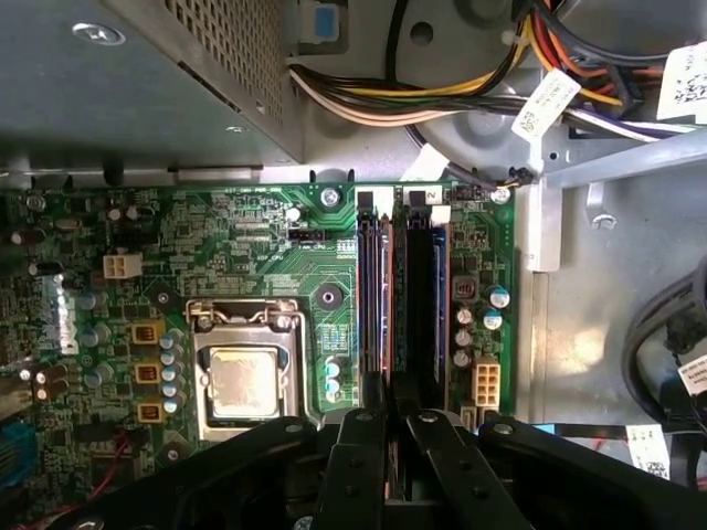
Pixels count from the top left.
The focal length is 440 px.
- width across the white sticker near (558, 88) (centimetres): 1.3
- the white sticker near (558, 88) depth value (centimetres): 15.2
